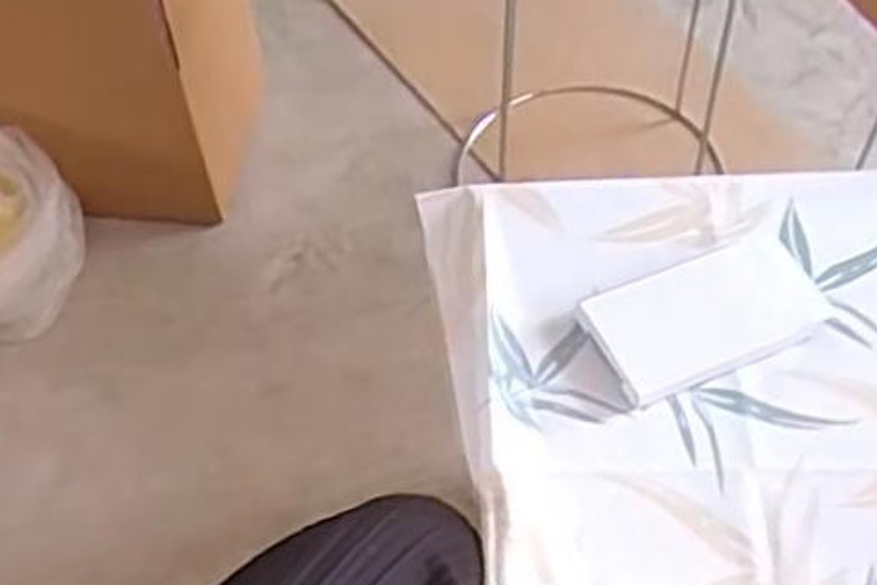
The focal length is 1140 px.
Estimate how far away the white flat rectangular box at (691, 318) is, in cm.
80.2
